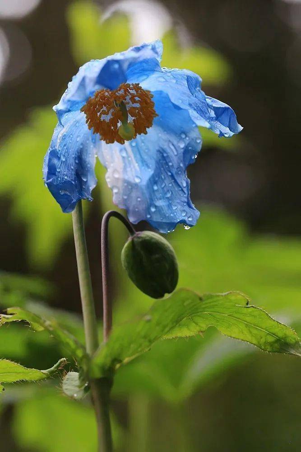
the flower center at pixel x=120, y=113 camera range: 0.330 m.
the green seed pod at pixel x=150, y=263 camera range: 0.304 m.
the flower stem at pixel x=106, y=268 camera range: 0.294 m.
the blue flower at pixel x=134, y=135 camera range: 0.336 m.
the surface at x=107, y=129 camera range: 0.331 m.
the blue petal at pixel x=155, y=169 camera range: 0.326 m.
